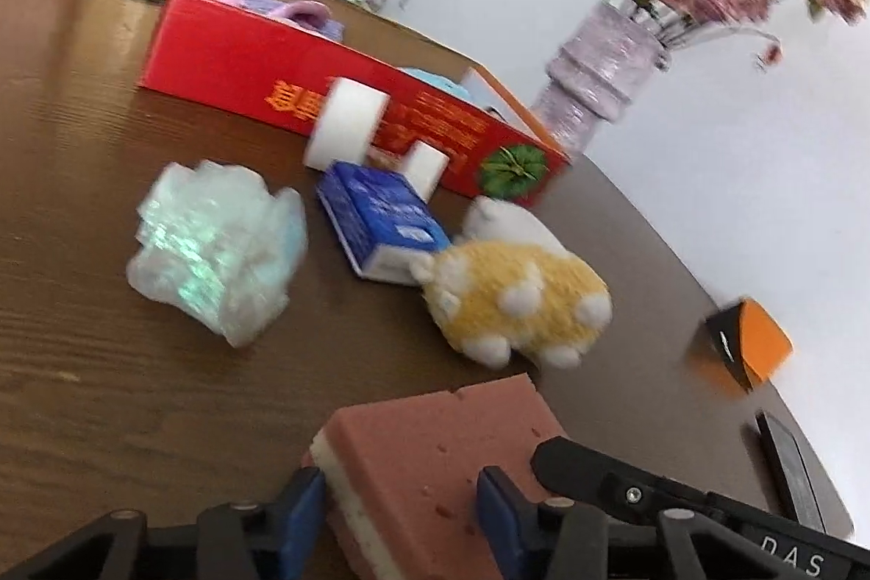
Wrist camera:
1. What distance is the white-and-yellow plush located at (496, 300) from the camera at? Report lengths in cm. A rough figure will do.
25
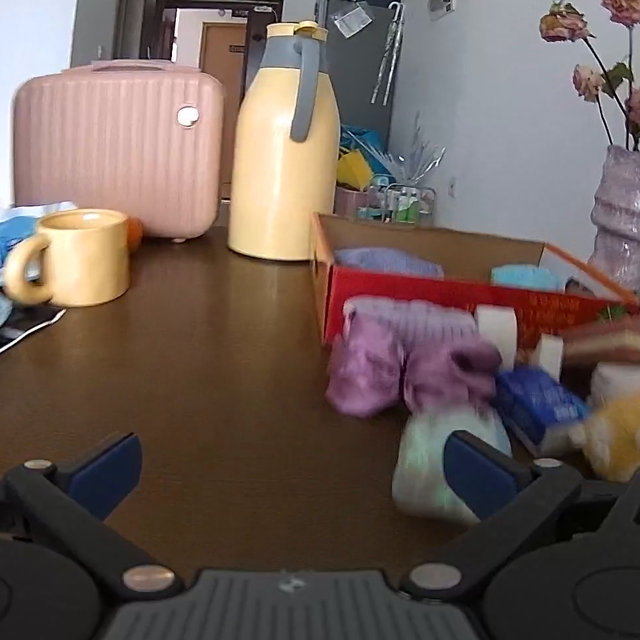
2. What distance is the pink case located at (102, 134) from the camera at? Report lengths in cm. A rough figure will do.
59
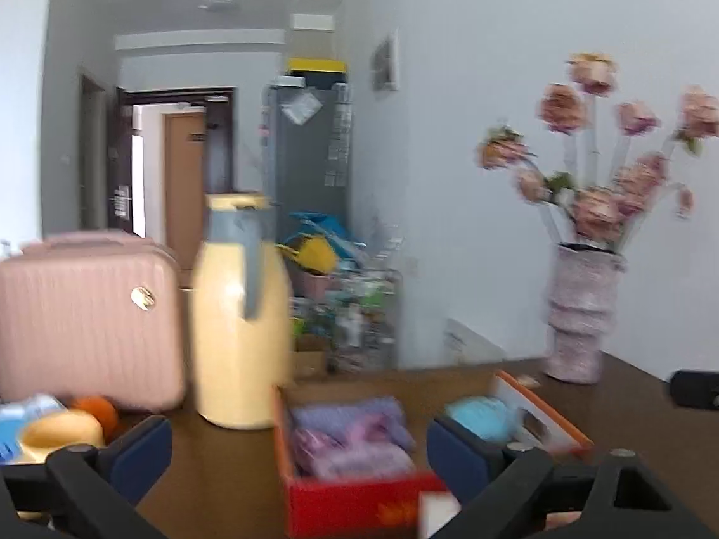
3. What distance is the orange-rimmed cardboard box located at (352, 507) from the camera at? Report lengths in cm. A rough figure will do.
41
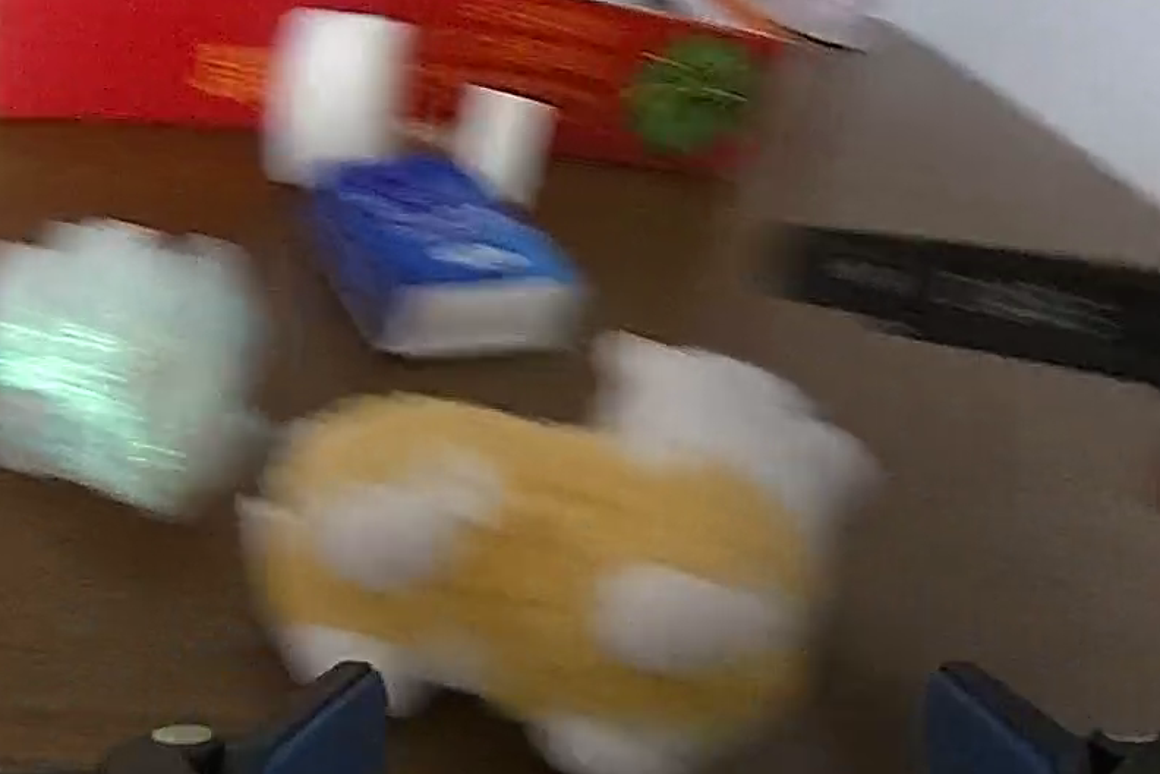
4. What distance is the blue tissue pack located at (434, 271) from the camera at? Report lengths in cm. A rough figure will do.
29
